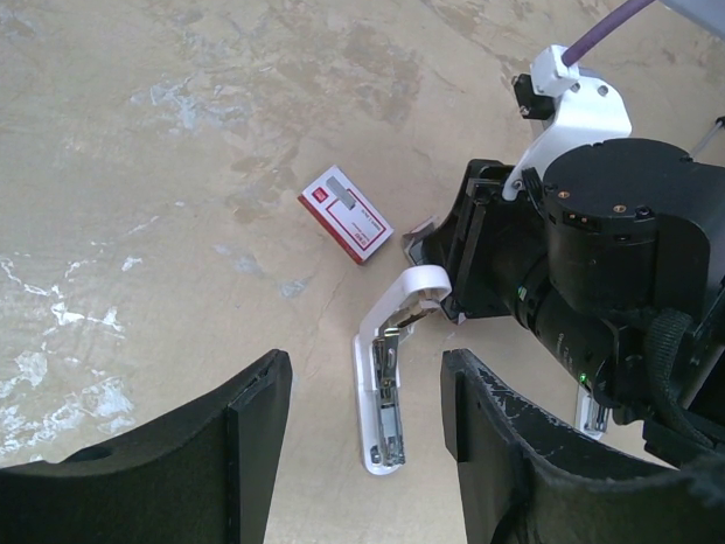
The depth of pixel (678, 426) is 7.1 in.
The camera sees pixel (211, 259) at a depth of 14.0 in.
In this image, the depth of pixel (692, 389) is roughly 7.5 in.
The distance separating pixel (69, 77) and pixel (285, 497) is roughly 12.5 in.
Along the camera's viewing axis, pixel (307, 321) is 14.6 in out.
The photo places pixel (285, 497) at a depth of 13.6 in.
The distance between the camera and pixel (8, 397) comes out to 12.0 in.
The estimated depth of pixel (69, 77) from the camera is 13.6 in.
